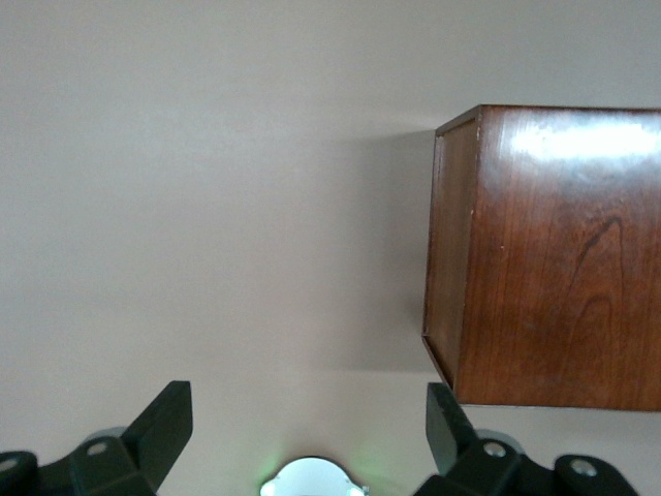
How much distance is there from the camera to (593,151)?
0.422 m

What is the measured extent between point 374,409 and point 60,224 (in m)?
0.626

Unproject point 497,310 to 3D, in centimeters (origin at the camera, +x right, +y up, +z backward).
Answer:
(18.6, -6.6, -45.4)

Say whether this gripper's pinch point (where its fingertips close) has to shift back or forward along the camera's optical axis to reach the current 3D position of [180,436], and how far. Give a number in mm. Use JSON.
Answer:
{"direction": "back", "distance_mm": 25}

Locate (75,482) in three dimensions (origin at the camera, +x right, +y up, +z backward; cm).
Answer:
(-6.2, -5.5, -9.5)

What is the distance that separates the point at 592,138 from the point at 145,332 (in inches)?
28.09

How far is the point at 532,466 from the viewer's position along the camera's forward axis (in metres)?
0.106

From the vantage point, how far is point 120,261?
677 mm

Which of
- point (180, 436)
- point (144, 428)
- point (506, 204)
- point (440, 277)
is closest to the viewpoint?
point (144, 428)

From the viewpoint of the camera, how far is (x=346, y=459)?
72.9 cm

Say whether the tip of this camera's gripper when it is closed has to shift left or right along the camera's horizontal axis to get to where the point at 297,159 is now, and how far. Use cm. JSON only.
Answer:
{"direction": "left", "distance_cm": 4.7}

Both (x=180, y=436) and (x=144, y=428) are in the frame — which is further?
(x=180, y=436)

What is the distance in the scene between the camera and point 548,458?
712 millimetres

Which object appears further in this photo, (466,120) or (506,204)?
(466,120)

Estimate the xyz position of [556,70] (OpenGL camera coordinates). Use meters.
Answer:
(0.340, 0.278, -0.607)

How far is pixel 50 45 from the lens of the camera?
2.034 ft

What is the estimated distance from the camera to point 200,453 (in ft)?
2.411

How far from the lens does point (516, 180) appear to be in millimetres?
429

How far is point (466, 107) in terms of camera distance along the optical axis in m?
0.619

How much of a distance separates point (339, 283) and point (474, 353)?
26.8cm

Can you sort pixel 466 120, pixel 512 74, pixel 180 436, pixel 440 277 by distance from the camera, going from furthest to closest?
1. pixel 512 74
2. pixel 440 277
3. pixel 466 120
4. pixel 180 436

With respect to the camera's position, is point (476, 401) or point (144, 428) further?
point (476, 401)

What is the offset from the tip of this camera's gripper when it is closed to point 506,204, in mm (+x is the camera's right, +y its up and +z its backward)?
(198, 115, -269)

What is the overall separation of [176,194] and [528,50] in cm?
59.6

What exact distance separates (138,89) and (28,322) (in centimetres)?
45.2

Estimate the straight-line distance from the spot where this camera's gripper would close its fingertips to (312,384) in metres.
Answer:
0.569

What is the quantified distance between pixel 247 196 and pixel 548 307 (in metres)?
0.460
